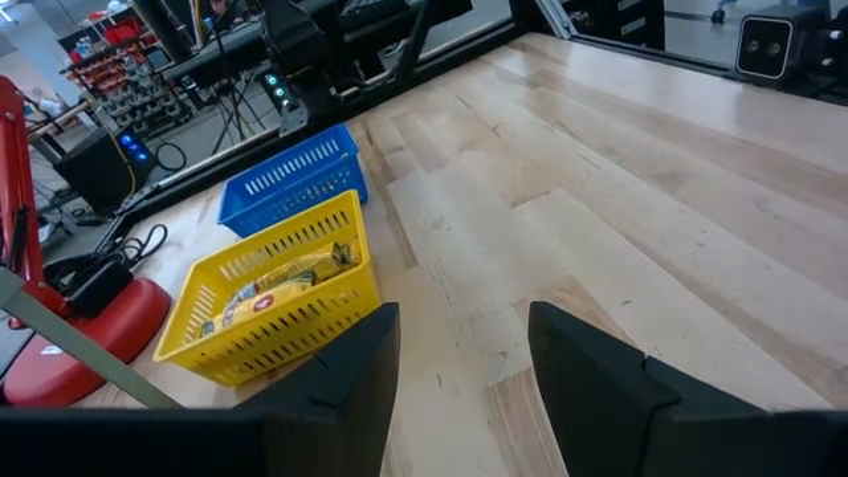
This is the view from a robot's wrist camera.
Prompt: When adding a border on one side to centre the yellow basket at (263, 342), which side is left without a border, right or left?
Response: Right.

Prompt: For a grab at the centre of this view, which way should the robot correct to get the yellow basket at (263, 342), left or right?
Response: Left.

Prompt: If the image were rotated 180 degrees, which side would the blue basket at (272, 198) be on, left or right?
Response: Right.

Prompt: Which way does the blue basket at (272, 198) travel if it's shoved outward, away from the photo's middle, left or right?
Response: Left.

